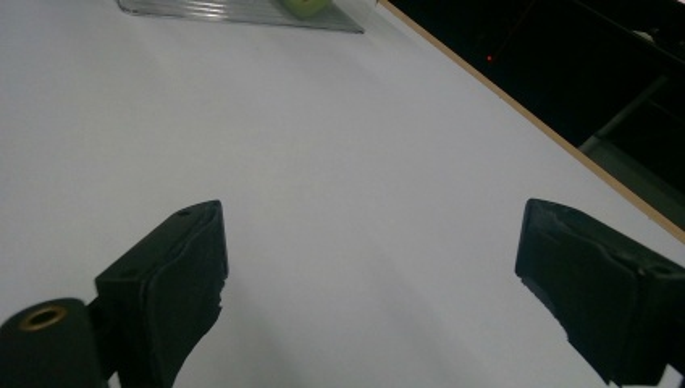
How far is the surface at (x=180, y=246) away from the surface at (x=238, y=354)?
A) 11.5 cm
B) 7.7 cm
B) 7.7 cm
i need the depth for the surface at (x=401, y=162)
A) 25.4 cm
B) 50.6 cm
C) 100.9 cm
A) 25.4 cm
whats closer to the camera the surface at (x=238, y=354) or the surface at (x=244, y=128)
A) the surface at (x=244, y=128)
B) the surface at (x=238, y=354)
B) the surface at (x=238, y=354)
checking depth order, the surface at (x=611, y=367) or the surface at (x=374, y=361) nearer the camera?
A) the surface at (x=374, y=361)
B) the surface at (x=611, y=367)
B) the surface at (x=611, y=367)
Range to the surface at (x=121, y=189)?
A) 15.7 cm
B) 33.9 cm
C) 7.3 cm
A) 15.7 cm
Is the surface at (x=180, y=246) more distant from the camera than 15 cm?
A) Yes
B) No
B) No
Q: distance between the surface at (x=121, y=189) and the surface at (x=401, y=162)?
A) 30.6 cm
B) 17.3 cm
B) 17.3 cm
